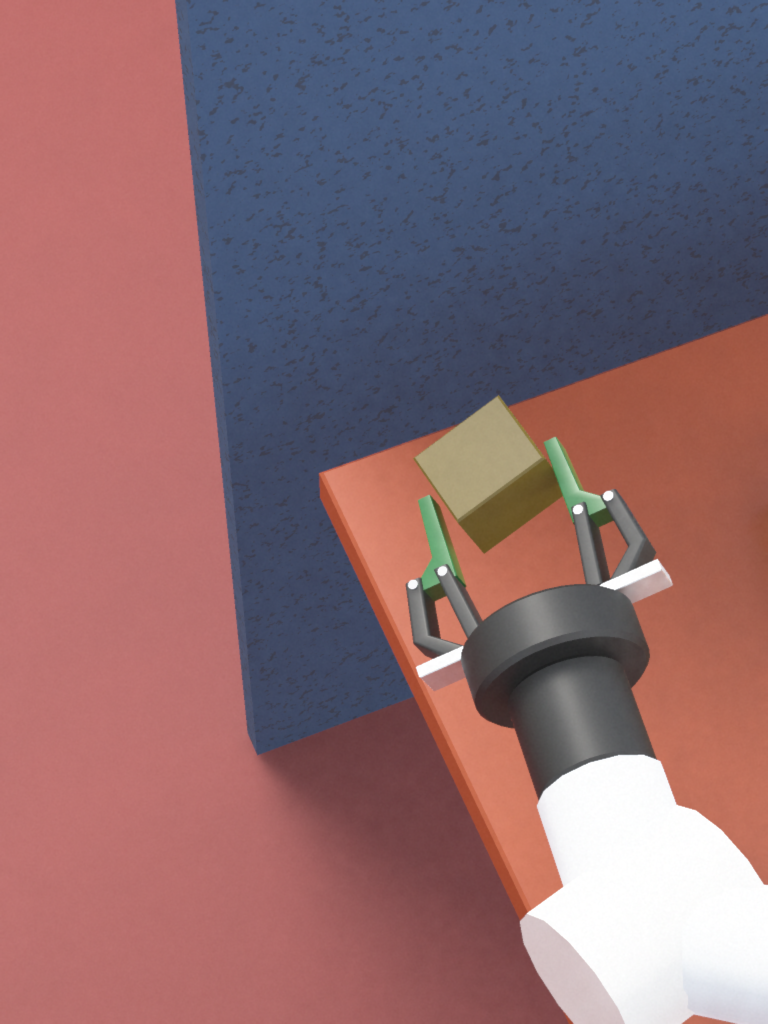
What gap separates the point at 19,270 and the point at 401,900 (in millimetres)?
642

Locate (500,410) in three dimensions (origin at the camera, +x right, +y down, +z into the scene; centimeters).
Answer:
(5.3, -4.7, 129.6)

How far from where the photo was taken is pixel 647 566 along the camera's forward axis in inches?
49.01

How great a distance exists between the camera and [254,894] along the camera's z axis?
2.052 m

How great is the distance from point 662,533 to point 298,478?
0.356 m

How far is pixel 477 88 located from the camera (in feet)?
5.031

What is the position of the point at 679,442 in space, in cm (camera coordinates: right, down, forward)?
(16.1, -3.8, 153.8)

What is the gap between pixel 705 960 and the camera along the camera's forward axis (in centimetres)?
114.1

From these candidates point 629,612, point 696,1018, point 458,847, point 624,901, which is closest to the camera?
point 624,901

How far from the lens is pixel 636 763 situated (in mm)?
1197

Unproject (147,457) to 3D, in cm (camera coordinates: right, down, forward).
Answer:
(-18.8, -4.3, 224.2)

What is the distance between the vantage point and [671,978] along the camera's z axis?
114.5 centimetres

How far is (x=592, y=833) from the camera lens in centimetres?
118.0

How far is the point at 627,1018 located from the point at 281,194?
573mm

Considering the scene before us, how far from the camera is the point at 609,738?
47.32 inches

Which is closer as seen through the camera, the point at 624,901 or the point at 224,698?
the point at 624,901

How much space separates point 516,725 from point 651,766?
0.214 ft

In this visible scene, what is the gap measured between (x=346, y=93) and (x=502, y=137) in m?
0.125

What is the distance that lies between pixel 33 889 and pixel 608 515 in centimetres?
90.0

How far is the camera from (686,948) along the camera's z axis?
3.758 ft

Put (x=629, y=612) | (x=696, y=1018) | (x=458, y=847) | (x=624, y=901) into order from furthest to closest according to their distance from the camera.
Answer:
(x=458, y=847), (x=696, y=1018), (x=629, y=612), (x=624, y=901)

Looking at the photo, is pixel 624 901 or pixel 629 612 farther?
pixel 629 612

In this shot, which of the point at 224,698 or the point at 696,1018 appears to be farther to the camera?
the point at 224,698
